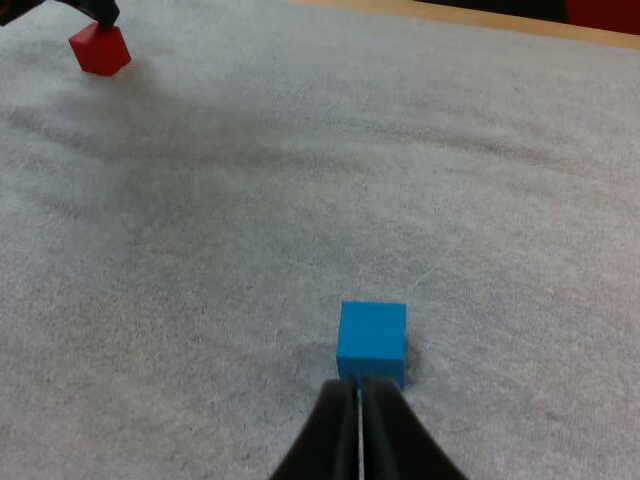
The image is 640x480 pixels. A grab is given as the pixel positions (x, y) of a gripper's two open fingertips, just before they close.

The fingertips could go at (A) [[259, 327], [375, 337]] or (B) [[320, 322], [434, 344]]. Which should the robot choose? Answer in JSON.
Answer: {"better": "B", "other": "finger_hits_object"}

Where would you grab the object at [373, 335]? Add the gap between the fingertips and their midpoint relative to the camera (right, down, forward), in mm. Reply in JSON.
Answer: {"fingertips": [[323, 345], [424, 354]], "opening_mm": 63, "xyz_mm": [29, 63, 380]}

